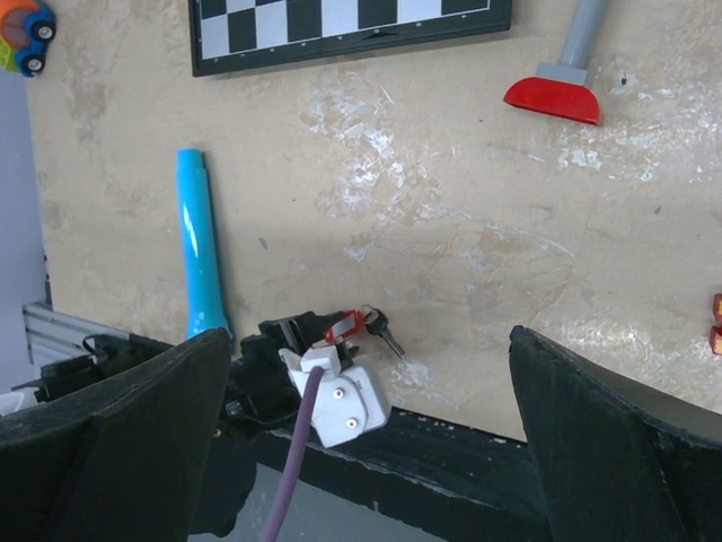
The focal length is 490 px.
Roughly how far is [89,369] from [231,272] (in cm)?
20.4

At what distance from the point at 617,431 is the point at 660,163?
30.1cm

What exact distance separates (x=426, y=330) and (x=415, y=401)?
70 millimetres

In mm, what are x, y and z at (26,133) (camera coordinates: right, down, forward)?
(-515, -211, 759)

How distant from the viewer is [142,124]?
0.581 meters

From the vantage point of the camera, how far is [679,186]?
12.44 inches

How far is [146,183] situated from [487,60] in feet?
1.390

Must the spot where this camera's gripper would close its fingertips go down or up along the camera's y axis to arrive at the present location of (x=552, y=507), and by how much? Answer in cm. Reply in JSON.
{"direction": "down", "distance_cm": 2.6}

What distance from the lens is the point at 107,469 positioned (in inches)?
3.20

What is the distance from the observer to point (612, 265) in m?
0.344

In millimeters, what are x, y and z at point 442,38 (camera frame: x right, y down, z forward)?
(61, -172, 364)

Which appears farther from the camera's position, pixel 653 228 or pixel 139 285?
pixel 139 285

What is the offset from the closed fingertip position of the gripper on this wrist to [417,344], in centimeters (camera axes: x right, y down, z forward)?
(5.0, 3.8, 28.8)

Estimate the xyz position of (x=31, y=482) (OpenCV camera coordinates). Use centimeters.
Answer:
(-4.3, 2.7, 6.3)

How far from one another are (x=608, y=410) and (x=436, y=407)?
1.199 feet

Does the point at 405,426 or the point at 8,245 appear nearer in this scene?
the point at 405,426

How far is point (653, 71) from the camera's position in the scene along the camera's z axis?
31.4 centimetres

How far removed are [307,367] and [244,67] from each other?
1.019 ft

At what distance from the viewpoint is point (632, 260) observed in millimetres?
337

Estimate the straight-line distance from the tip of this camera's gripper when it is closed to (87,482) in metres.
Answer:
0.084

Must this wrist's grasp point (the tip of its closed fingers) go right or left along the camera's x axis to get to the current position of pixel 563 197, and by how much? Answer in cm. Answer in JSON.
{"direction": "right", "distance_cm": 14.7}

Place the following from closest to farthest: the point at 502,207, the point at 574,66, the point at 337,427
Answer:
the point at 337,427 → the point at 574,66 → the point at 502,207

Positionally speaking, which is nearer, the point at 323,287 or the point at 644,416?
the point at 644,416

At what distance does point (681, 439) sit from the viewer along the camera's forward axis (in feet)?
0.220

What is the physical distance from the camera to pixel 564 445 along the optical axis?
0.337 feet

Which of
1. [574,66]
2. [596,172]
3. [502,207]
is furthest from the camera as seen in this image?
[502,207]

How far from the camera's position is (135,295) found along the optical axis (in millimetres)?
641
